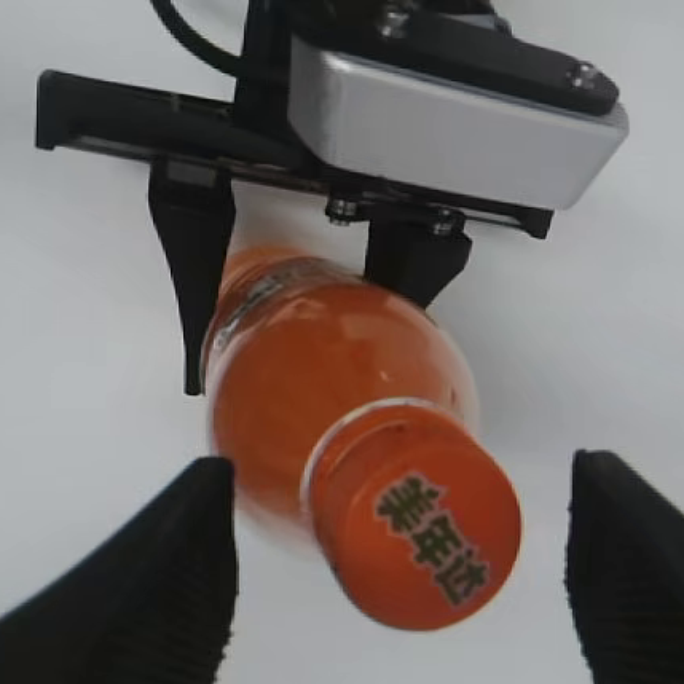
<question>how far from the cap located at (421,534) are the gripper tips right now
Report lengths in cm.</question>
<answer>~0.7cm</answer>
